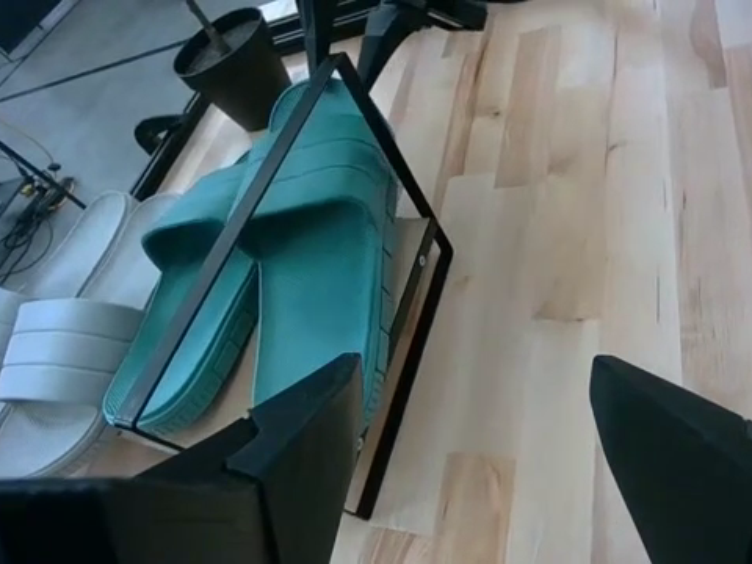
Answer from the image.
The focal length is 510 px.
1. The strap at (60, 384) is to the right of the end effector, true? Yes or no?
no
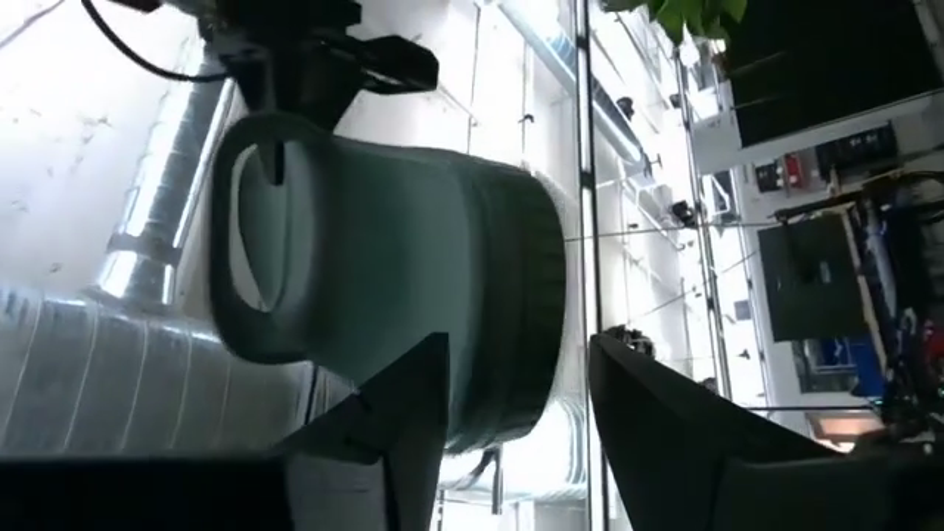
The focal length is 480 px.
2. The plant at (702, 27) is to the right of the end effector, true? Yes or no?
yes
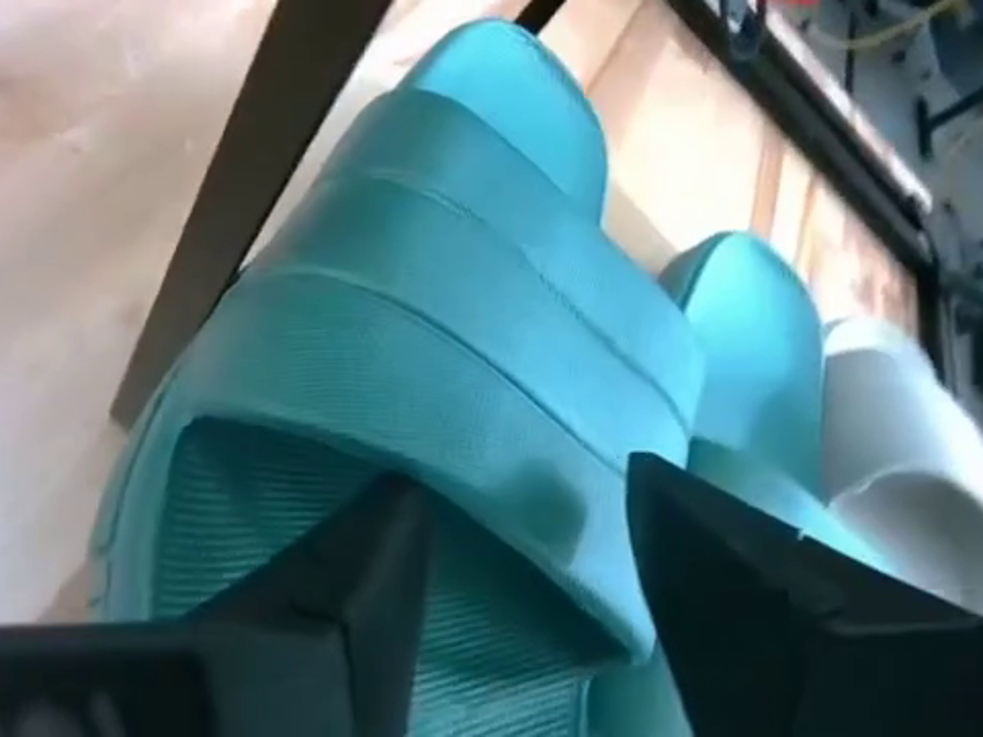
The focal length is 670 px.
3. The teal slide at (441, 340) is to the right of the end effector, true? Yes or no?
no
